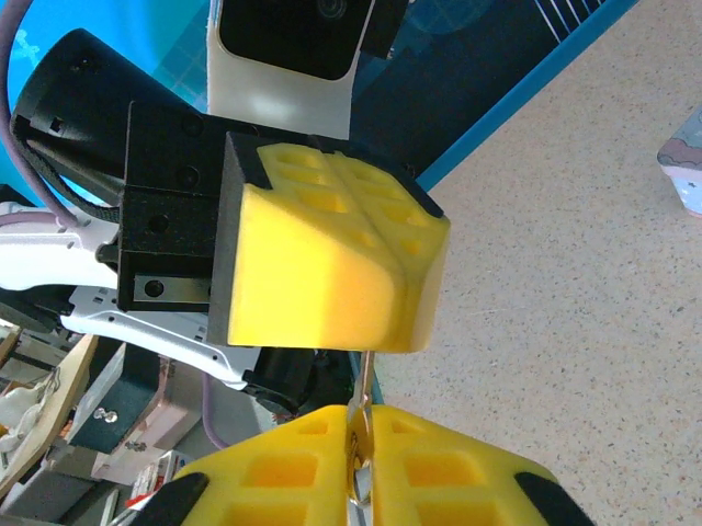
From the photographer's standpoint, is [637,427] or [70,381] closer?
[637,427]

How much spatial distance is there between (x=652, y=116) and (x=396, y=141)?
0.36 metres

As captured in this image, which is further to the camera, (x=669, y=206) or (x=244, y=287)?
(x=669, y=206)

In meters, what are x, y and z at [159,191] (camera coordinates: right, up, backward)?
(-0.057, 0.023, -0.127)

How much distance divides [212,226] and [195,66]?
1.720 feet

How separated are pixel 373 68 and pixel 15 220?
0.50 m

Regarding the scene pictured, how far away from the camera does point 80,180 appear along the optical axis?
0.20 metres

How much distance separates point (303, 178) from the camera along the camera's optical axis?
3.85 inches

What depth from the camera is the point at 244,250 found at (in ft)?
0.27

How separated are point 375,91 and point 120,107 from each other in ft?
1.78

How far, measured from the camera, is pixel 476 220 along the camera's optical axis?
57.6 cm

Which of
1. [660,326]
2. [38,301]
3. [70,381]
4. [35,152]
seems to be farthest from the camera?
[70,381]

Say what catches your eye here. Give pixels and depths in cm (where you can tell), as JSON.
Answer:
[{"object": "key", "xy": [360, 384]}, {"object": "pale tin", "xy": [682, 175], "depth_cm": 34.1}]

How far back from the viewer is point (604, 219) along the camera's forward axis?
0.44 meters

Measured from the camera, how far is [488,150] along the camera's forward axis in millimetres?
640

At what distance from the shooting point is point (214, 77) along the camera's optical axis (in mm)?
133

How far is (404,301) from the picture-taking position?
0.07 m

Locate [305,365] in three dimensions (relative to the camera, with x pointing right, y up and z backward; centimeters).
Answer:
(-5.5, -11.4, -49.9)
